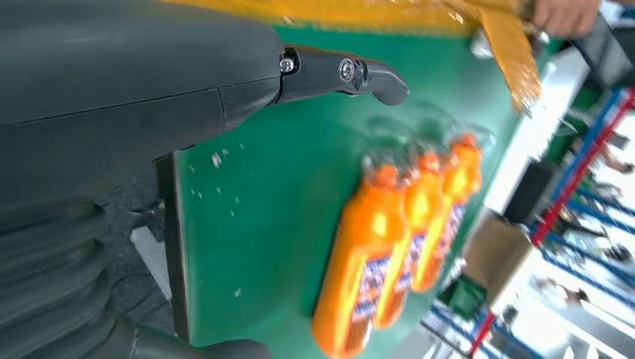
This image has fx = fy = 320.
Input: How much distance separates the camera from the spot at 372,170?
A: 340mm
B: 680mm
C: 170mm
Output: A
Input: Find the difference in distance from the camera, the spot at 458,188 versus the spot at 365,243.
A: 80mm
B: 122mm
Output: B
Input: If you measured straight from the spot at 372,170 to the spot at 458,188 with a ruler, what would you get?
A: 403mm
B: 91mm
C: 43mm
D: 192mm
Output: D
